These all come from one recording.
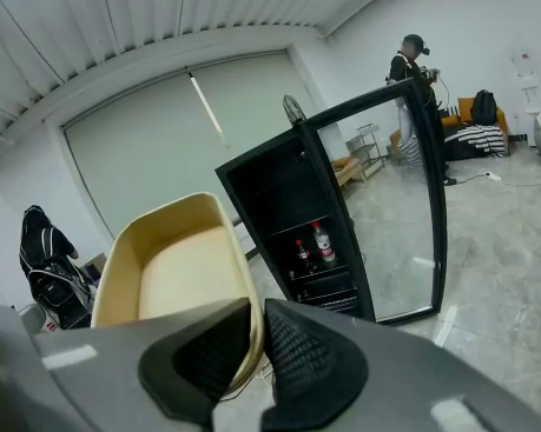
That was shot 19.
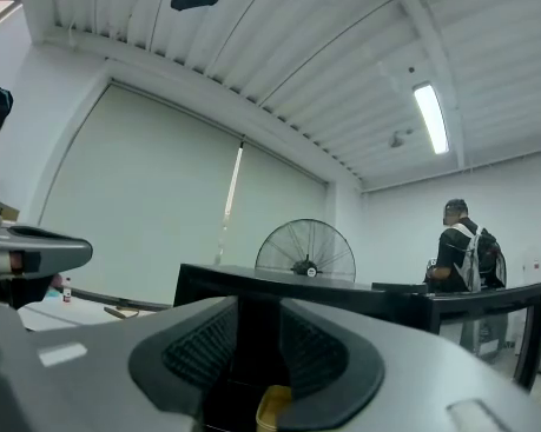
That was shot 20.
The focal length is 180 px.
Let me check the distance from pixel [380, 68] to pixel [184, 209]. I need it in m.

Roughly 2.43 meters

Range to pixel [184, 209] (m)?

Roughly 1.68 meters

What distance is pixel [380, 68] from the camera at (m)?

Roughly 1.29 meters

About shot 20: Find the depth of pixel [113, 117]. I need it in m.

Roughly 1.26 meters

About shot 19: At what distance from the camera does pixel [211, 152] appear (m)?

Roughly 2.09 meters

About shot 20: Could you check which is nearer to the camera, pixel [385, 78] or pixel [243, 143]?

Pixel [385, 78]

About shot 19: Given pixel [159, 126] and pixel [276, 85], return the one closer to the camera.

Pixel [159, 126]

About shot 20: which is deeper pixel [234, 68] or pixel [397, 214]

Pixel [397, 214]

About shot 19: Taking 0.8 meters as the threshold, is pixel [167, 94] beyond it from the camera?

Yes

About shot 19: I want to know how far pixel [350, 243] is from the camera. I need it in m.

Roughly 0.62 meters

